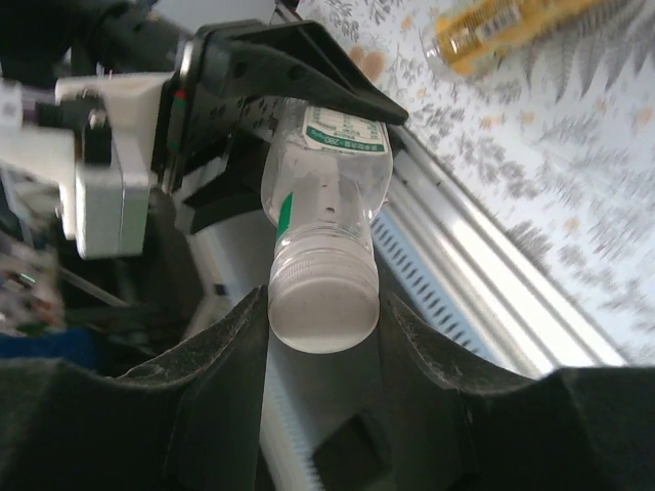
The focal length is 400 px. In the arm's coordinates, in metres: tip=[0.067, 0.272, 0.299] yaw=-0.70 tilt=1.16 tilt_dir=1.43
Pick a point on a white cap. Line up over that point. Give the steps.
White cap: at (322, 307)
Spot straight below the gripper: (324, 295)
Offset right in the image: about 0.011 m
Offset up in the image: about -0.002 m
Image right, in the arm's axes = (cos(yaw), sin(yaw)) = (cos(-0.70), sin(-0.70)) = (0.765, -0.644)
Image up, in the arm's axes = (-sin(yaw), cos(yaw)) = (0.644, 0.765)
Move = offset right * image right + offset up * image up = 0.011 * (0.765, -0.644) + (-0.002) * (0.644, 0.765) = (0.007, -0.009) m
Target = tip + move = (0.067, 0.272) + (0.007, -0.009) = (0.074, 0.263) m
Length of the move = sqrt(0.007^2 + (-0.009)^2) = 0.011 m
Lined up before moving (within 0.02 m)? 0.011 < 0.02, so yes
